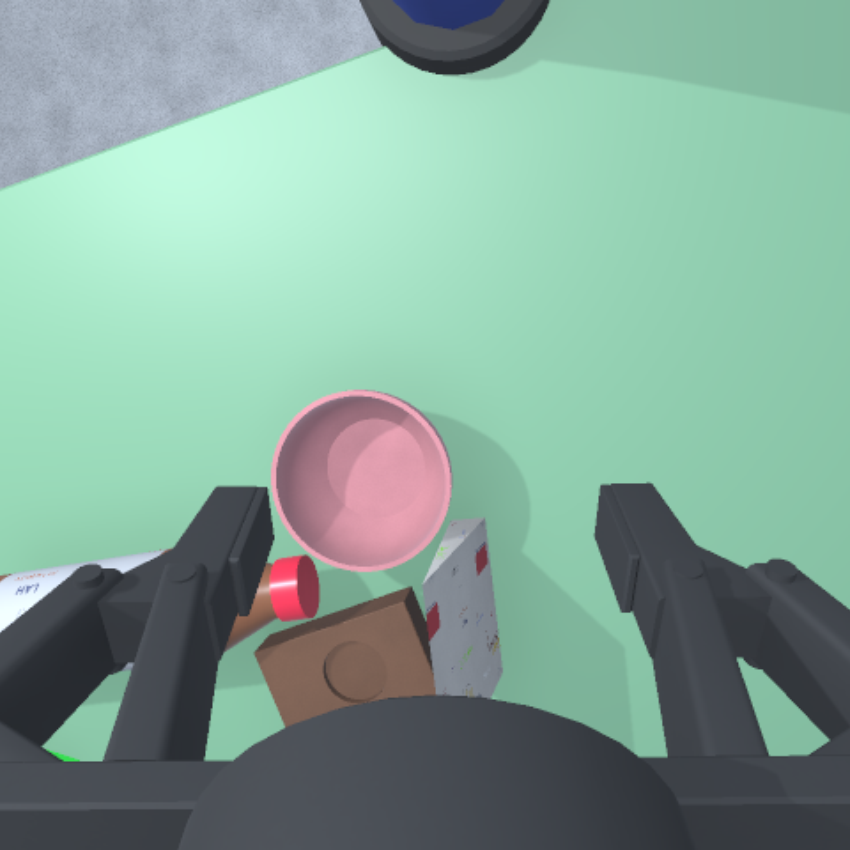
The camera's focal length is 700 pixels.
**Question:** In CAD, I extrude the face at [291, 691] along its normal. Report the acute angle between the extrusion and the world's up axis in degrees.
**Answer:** approx. 0 deg

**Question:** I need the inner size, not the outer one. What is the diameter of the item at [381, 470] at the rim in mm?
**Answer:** approx. 77 mm

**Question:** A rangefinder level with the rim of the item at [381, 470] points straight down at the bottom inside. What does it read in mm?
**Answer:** approx. 33 mm

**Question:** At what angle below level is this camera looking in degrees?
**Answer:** approx. 79 deg

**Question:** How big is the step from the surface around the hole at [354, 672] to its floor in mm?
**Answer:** approx. 4 mm

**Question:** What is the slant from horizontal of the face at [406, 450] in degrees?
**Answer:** approx. 0 deg

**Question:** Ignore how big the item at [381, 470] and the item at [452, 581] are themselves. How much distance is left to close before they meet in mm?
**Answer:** approx. 4 mm

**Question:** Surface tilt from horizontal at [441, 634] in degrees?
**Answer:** approx. 80 deg

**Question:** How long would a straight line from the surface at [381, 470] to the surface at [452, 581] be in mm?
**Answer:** approx. 75 mm

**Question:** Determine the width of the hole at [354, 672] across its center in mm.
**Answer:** approx. 32 mm

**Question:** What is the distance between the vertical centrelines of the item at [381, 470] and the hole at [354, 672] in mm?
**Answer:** approx. 99 mm

